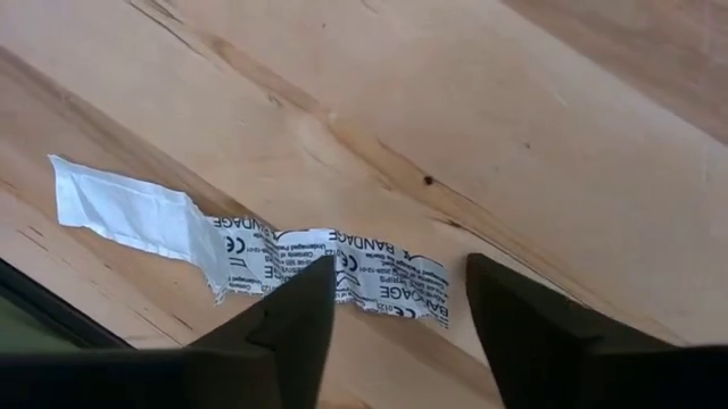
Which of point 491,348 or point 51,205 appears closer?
point 491,348

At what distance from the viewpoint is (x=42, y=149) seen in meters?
0.136

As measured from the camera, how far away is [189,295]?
14.3 centimetres

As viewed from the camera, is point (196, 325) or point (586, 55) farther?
point (196, 325)

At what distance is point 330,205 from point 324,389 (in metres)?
0.076

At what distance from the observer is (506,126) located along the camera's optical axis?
0.307 feet

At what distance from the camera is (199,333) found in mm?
148

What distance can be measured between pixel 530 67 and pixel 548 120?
0.014 metres

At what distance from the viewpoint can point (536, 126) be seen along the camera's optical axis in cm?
9.2

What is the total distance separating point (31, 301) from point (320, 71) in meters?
0.171

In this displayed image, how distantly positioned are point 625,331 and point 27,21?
0.183 metres

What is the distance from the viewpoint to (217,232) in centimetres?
12.7

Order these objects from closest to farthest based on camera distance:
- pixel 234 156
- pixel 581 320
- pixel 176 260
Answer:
pixel 581 320 → pixel 234 156 → pixel 176 260

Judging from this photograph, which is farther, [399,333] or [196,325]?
[196,325]

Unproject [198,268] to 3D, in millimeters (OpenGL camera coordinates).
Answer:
(-64, -24, -136)

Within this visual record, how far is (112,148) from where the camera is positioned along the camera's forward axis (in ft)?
0.420

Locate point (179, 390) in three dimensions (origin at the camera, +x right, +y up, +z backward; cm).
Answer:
(-1.9, -1.8, -3.5)

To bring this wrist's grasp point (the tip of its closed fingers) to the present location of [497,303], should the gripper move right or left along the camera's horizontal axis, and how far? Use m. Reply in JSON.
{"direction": "right", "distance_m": 0.019}

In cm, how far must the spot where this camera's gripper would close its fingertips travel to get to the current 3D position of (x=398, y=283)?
0.9

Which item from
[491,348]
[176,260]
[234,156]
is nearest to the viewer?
[491,348]

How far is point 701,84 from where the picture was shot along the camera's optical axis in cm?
8.1

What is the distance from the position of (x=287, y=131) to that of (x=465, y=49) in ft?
0.178

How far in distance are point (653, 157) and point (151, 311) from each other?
18.0cm

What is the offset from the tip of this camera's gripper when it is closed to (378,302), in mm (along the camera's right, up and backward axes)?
(-8, -13, -10)

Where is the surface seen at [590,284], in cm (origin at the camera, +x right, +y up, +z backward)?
(6.1, -2.2, -10.2)

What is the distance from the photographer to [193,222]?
0.129 meters

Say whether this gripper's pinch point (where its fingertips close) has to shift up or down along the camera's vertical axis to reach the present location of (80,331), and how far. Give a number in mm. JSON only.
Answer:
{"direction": "down", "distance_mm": 39}
